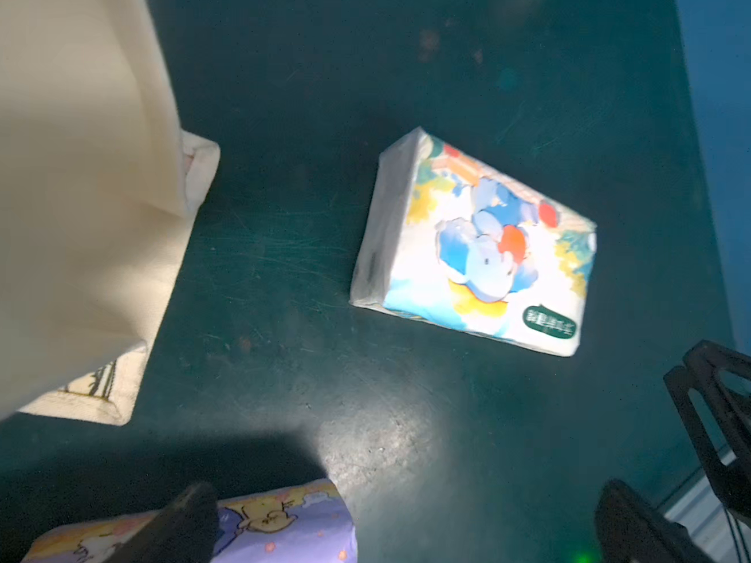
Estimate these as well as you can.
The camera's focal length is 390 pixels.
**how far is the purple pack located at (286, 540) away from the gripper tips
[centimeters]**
11.9

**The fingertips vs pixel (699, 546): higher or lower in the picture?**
higher

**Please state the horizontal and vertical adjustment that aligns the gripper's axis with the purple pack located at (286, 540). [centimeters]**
left 5.6, down 9.8

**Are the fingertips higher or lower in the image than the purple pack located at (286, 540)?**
higher

